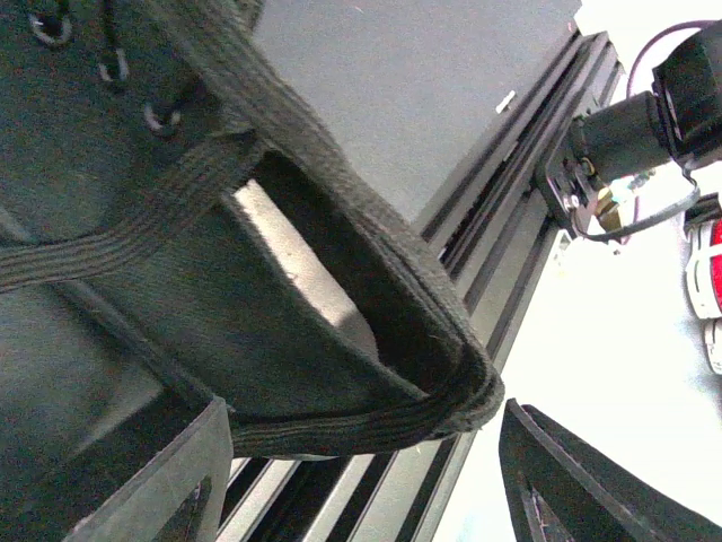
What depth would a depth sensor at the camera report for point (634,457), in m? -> 0.353 m
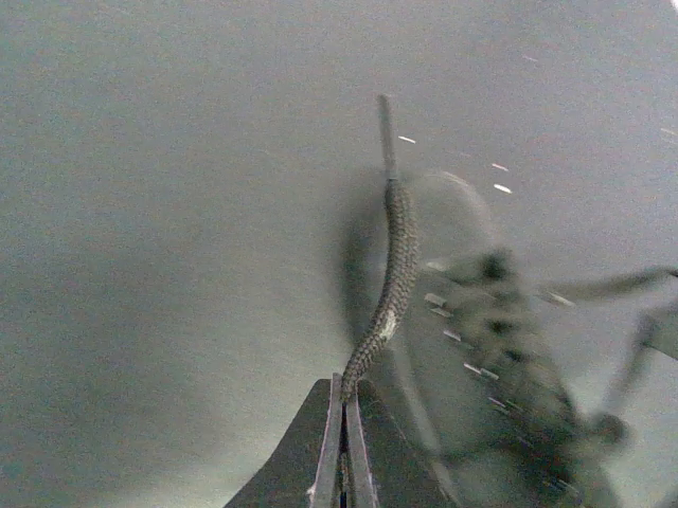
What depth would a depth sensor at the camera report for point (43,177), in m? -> 0.168 m
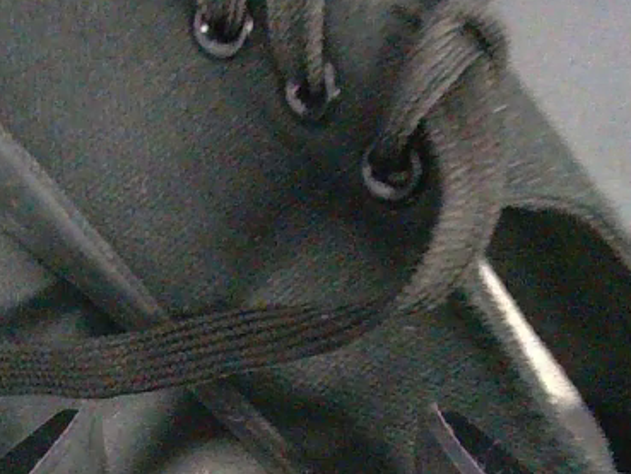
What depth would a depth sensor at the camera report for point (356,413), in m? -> 0.106 m
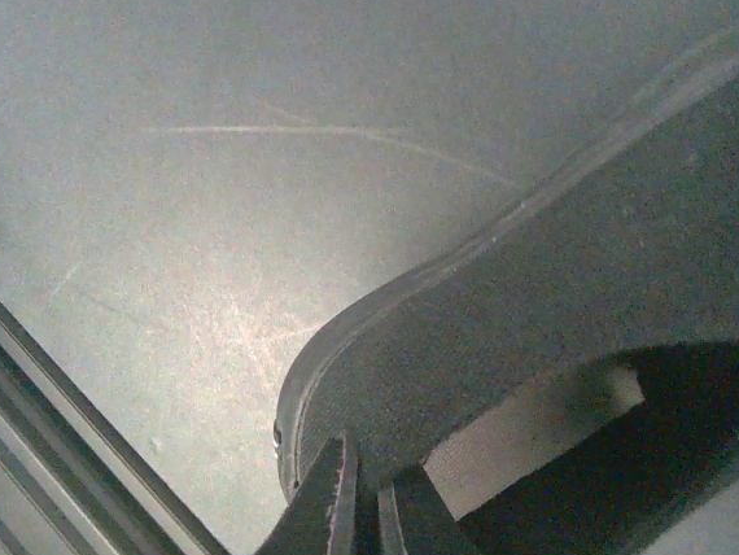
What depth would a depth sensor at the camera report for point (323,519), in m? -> 0.065 m
